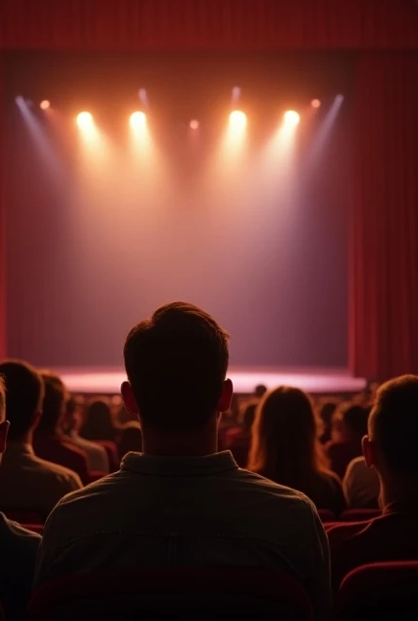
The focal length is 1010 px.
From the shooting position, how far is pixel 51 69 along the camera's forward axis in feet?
46.3

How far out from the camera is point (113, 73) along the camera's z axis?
14189 mm

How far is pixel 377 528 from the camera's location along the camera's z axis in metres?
1.96

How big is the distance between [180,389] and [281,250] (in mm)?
15257

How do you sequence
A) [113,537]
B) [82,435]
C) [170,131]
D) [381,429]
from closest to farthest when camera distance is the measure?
[113,537] → [381,429] → [82,435] → [170,131]

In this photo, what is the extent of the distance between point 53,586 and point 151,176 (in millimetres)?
15560

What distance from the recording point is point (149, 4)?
12731mm

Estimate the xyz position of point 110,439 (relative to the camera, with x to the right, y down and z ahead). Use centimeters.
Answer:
(-66, 86, 670)

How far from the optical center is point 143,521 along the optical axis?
4.93 ft

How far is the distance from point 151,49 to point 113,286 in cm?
507

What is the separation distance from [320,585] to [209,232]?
1532cm

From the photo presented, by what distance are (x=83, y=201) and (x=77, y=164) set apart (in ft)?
2.18

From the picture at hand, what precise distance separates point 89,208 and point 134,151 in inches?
47.5

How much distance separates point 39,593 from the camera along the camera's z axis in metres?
1.21

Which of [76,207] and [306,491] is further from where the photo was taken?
[76,207]

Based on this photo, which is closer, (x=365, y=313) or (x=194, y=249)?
(x=365, y=313)

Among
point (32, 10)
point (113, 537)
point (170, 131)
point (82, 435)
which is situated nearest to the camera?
point (113, 537)

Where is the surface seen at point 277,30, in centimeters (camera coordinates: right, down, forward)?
(86, -355, 1277)

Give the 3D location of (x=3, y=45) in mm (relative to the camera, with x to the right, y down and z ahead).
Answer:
(-2616, -3374, 12777)

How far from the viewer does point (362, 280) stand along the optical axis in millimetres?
13854

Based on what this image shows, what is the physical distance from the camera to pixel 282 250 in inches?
660

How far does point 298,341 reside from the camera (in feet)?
55.9

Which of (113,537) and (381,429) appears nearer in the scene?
(113,537)
